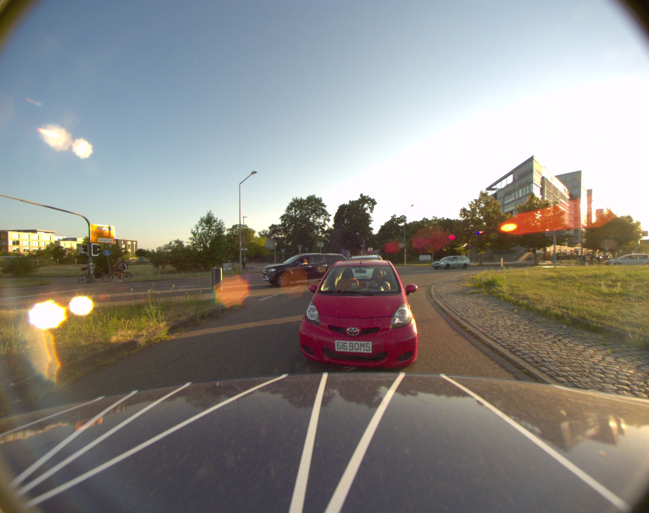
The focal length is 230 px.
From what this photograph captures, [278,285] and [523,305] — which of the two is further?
[278,285]

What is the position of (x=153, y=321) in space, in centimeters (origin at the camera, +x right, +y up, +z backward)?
(-403, -146, -534)

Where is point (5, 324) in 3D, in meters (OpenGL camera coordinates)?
(-7.61, -1.56, -5.41)

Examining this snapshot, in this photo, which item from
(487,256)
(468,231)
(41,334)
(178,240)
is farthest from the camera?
(487,256)

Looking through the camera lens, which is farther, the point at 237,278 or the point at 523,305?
the point at 237,278

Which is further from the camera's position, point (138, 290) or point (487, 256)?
point (487, 256)

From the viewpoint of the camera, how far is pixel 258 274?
24184 mm

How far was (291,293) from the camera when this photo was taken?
10.6 meters

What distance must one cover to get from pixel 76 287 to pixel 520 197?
95558 mm

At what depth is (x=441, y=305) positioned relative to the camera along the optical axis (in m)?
7.12

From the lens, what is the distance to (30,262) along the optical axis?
988 inches

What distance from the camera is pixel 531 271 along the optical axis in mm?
16082

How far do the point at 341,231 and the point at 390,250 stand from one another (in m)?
14.5

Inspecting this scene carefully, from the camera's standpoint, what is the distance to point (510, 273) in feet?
48.1

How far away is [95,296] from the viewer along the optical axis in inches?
448

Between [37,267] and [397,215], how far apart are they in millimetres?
77171

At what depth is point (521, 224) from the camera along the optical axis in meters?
39.6

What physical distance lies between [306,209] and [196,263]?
40907mm

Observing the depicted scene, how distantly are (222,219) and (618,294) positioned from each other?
3262cm

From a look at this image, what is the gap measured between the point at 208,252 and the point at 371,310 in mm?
31152

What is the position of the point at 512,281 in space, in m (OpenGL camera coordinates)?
(8.83, -1.06, -10.80)

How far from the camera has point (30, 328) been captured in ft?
16.8

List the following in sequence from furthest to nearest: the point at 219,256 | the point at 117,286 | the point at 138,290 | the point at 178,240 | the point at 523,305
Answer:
the point at 219,256 > the point at 178,240 > the point at 117,286 > the point at 138,290 > the point at 523,305
